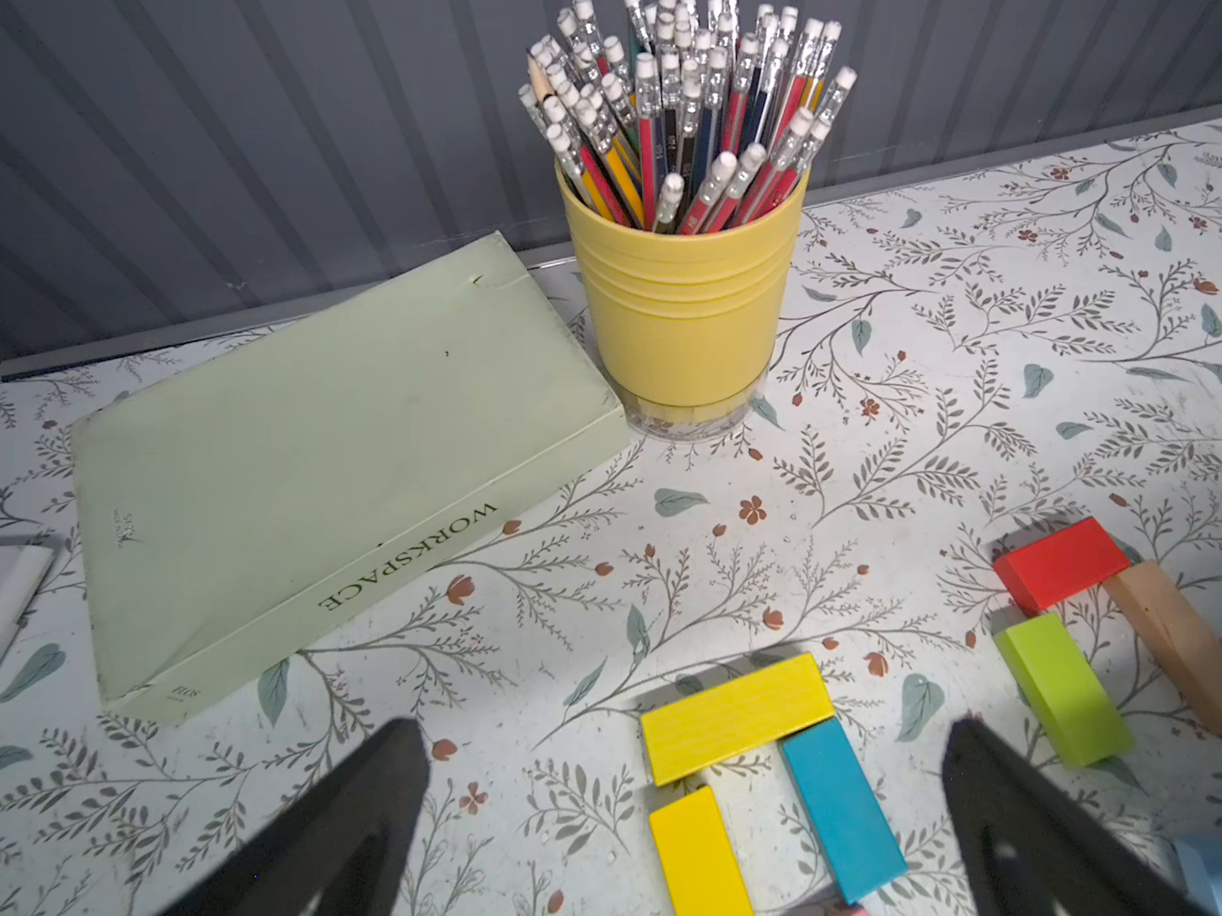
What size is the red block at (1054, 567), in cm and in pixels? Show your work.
Physical span ≈ 6.5 cm
Opposite edges: (1008, 590), (1112, 539)
Apparent span = √((1112 - 1008)² + (590 - 539)²) = 116 px
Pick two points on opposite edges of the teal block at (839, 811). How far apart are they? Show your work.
Physical span ≈ 3.0 cm
Opposite edges: (813, 824), (874, 795)
Apparent span = √((874 - 813)² + (824 - 795)²) = 68 px
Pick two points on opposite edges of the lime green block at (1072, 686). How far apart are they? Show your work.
Physical span ≈ 3.4 cm
Opposite edges: (1033, 709), (1095, 673)
Apparent span = √((1095 - 1033)² + (709 - 673)²) = 72 px
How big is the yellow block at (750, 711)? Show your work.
Physical span ≈ 8.8 cm
Opposite edges: (648, 751), (823, 683)
Apparent span = √((823 - 648)² + (751 - 683)²) = 188 px
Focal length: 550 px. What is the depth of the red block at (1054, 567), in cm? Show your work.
Distance = focal length × physical span / apparent span = 550 × 6.5 / 116 = 30.8 cm
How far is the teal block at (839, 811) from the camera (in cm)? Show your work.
Distance = focal length × physical span / apparent span = 550 × 3.0 / 68 = 24.3 cm
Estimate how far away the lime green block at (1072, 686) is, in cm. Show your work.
Distance = focal length × physical span / apparent span = 550 × 3.4 / 72 = 26.0 cm
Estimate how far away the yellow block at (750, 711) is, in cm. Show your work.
Distance = focal length × physical span / apparent span = 550 × 8.8 / 188 = 25.7 cm
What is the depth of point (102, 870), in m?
0.245
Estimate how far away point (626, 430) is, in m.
0.337
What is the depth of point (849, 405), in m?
0.365
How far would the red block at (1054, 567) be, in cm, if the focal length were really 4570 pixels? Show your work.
Distance = focal length × physical span / apparent span = 4570 × 6.5 / 116 = 256.1 cm
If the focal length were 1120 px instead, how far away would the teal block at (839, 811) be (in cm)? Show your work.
Distance = focal length × physical span / apparent span = 1120 × 3.0 / 68 = 49.4 cm
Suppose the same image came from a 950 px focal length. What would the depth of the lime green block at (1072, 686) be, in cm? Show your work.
Distance = focal length × physical span / apparent span = 950 × 3.4 / 72 = 44.9 cm
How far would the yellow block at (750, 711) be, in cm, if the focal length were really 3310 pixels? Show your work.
Distance = focal length × physical span / apparent span = 3310 × 8.8 / 188 = 154.9 cm
